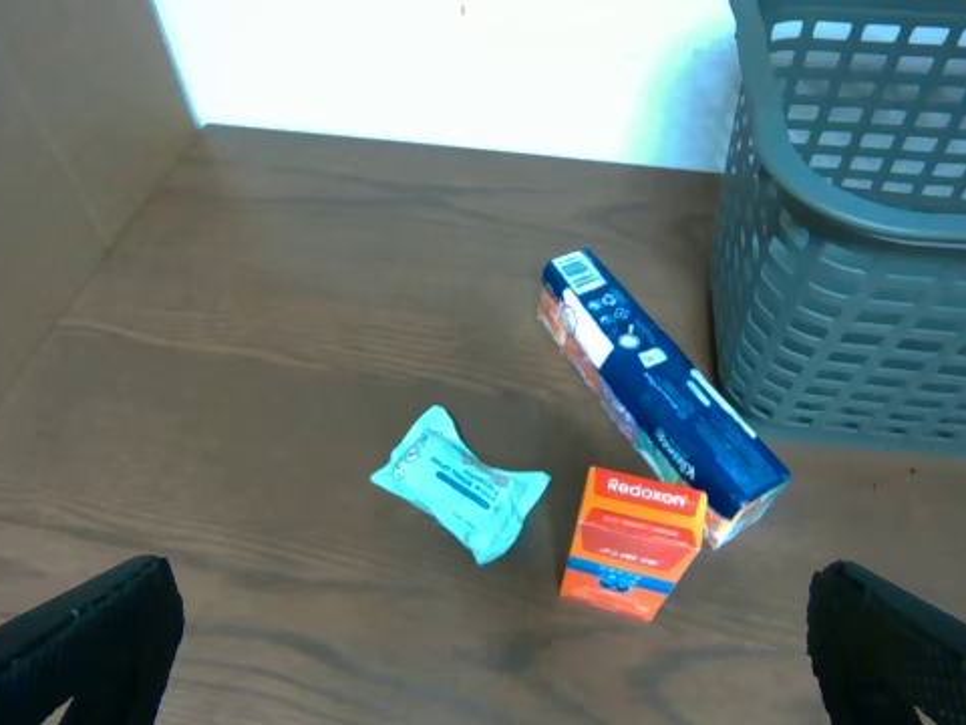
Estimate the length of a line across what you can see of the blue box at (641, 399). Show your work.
Real span ≈ 7.7 cm
Opposite edges: (615, 420), (689, 362)
Span in the image = √((689 − 615)² + (420 − 362)²) = 94 px
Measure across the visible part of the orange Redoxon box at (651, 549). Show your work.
Real span ≈ 6.6 cm
Opposite edges: (576, 531), (692, 559)
Span in the image = √((692 − 576)² + (559 − 531)²) = 119 px
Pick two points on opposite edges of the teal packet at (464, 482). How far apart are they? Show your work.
Real span ≈ 11.7 cm
Opposite edges: (405, 436), (519, 524)
Span in the image = √((519 − 405)² + (524 − 436)²) = 144 px
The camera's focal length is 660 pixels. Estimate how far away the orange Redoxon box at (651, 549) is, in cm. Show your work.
Distance from the camera = focal length × real span ÷ span in the image = 660 × 6.6 ÷ 119 = 36.6 cm
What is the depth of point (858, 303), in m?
0.385
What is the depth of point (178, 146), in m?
0.801
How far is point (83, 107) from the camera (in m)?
0.644
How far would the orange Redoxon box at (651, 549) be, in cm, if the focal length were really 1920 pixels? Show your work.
Distance from the camera = focal length × real span ÷ span in the image = 1920 × 6.6 ÷ 119 = 106.5 cm
